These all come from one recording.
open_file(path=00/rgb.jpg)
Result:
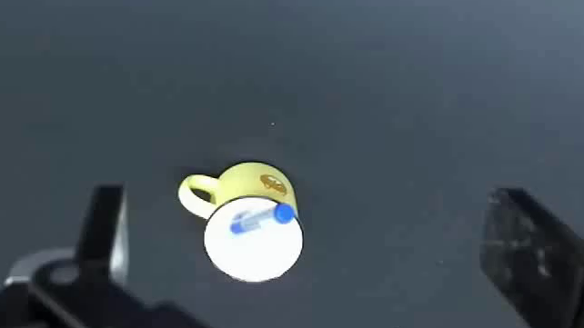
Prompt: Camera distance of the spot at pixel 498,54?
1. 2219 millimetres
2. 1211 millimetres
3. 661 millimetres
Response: 3

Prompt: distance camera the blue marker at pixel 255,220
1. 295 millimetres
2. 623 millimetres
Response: 2

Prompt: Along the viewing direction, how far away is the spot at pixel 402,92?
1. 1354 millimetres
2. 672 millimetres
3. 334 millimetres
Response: 2

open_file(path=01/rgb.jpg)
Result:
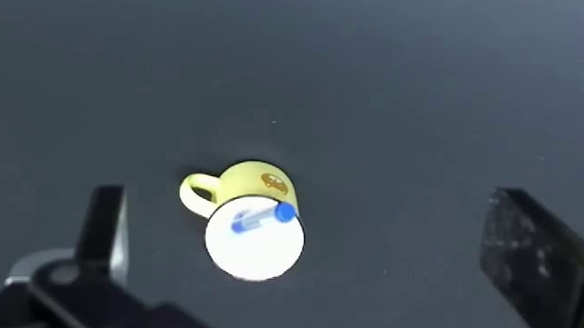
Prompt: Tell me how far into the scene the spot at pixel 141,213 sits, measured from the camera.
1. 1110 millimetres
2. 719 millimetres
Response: 2

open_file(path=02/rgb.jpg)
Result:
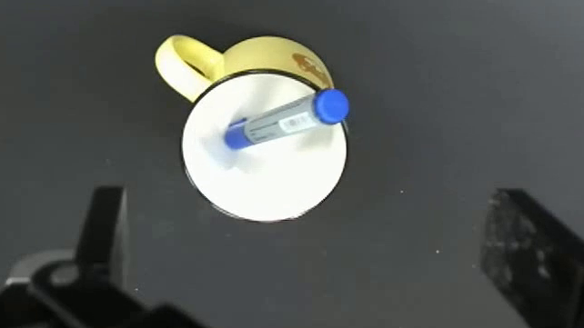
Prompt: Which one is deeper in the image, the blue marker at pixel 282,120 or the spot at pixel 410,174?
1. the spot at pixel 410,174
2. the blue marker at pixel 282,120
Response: 1

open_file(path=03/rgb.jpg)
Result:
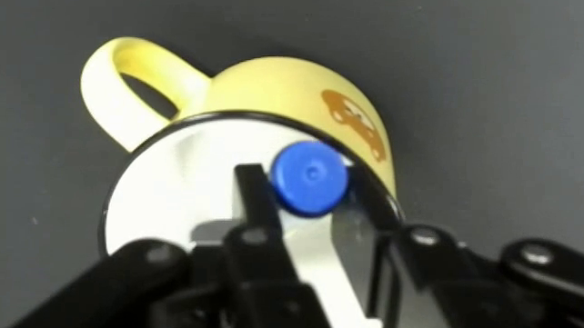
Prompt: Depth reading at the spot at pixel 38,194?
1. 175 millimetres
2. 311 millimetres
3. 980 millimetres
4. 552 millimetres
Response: 2

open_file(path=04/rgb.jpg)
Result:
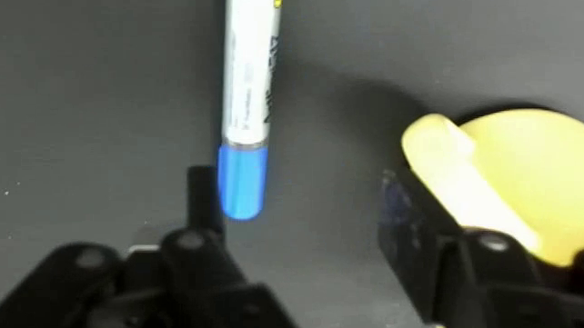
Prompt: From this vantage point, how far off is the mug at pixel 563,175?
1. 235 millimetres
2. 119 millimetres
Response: 1

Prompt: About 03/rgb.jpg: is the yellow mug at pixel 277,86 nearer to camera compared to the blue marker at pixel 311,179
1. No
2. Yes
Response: 1

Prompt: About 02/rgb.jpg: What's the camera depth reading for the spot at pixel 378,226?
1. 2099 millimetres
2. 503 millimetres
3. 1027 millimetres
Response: 2

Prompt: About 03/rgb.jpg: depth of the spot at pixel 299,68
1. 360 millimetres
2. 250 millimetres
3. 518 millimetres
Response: 2

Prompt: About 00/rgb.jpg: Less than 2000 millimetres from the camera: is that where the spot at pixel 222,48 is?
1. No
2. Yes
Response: 2

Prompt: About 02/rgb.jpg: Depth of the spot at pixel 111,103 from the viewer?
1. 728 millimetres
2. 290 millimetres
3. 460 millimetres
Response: 3

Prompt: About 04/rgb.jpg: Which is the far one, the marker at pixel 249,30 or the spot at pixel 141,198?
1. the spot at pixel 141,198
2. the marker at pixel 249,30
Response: 1

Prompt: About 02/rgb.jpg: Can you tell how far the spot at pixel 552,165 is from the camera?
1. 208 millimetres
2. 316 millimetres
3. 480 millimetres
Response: 3

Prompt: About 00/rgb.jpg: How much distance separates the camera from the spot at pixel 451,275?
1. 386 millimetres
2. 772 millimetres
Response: 2

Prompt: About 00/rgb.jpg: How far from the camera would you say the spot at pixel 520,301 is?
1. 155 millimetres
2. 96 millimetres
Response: 1

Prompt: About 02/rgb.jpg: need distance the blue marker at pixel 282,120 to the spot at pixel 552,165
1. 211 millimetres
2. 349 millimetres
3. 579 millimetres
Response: 1

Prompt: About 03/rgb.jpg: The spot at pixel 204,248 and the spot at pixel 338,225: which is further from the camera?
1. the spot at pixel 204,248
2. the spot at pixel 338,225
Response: 2

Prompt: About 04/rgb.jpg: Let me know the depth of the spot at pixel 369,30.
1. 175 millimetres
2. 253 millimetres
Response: 2

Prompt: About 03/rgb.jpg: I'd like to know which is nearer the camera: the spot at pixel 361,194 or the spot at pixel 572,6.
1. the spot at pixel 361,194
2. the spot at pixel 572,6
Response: 1

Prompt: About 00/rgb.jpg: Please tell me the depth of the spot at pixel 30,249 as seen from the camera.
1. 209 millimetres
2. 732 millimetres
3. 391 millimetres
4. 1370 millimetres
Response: 2

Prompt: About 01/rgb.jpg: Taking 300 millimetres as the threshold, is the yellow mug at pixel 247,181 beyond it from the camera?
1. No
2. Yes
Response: 2

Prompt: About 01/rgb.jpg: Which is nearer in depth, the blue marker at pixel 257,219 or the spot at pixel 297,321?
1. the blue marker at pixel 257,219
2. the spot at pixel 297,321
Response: 1

